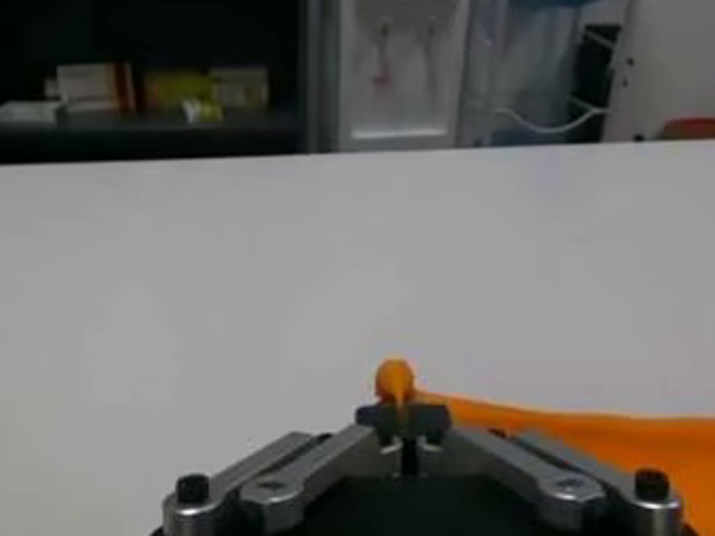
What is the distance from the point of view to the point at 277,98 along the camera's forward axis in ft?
6.052

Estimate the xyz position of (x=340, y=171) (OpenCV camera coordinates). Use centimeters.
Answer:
(-1.4, -8.3, 59.9)

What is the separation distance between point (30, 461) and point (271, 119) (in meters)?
1.458

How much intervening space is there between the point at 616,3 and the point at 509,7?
0.315 meters

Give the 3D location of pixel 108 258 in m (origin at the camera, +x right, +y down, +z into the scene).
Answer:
(-0.165, -0.006, 0.463)

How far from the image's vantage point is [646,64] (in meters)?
2.055

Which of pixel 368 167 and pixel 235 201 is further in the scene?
pixel 368 167

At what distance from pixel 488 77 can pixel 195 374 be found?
154.2cm

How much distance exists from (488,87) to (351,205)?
4.328 ft

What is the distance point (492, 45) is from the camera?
167.9 centimetres

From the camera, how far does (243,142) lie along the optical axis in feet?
6.026

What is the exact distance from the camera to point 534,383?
1.204ft

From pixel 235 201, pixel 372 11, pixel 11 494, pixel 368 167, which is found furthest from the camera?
pixel 372 11

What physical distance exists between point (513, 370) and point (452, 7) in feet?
4.306

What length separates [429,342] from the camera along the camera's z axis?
39.4 centimetres

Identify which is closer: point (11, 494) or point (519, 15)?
point (11, 494)

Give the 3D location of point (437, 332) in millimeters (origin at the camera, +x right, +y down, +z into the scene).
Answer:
(46, 37, 402)

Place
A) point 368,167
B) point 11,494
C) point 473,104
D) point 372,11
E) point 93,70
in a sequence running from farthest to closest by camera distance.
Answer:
point 473,104 > point 93,70 > point 372,11 > point 368,167 > point 11,494

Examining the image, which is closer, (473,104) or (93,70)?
(93,70)

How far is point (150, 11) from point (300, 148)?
0.510 meters

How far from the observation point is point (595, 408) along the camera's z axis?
0.351 meters

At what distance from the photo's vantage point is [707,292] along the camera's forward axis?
0.451 meters

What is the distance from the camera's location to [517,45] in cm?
195.8
